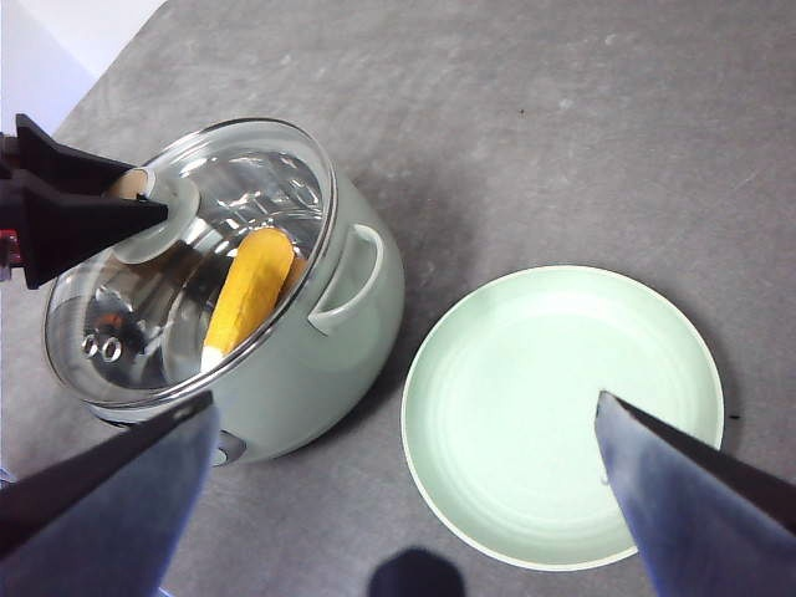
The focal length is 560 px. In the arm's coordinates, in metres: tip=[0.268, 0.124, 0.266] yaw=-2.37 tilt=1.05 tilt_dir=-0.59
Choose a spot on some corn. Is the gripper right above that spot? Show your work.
Corn: pixel (250, 290)
Where the gripper would land: (551, 592)
Error right in the image ≈ -0.184 m
Error up in the image ≈ 0.198 m
Image right, in the arm's axes = (cos(yaw), sin(yaw)) = (cos(-2.37), sin(-2.37)) = (-0.717, -0.697)
Image up, in the arm's axes = (-sin(yaw), cos(yaw)) = (0.697, -0.717)
Move = error right × image right + error up × image up = -0.184 × (-0.717, -0.697) + 0.198 × (0.697, -0.717) = (0.270, -0.014) m
New position = tip + move = (0.268, 0.124) + (0.270, -0.014) = (0.538, 0.110) m
Length of the move = √(0.270² + (-0.014)²) = 0.270 m
Lined up (within 0.02 m)? 0.270 ≥ 0.02, so no
